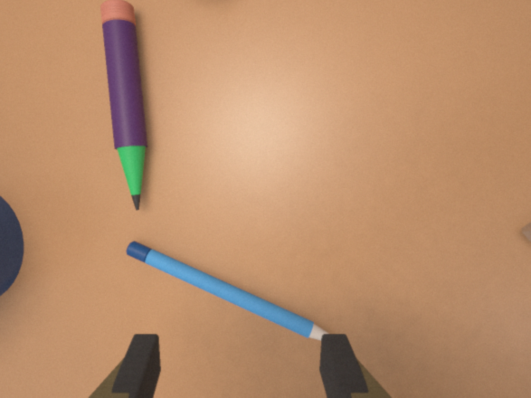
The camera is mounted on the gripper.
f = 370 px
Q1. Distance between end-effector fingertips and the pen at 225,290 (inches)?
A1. 2.7

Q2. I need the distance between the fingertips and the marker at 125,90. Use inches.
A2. 5.6

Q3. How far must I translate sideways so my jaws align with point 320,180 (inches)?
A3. right 1.7

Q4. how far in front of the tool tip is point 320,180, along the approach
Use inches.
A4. 3.2

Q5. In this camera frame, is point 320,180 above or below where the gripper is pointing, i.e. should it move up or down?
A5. up

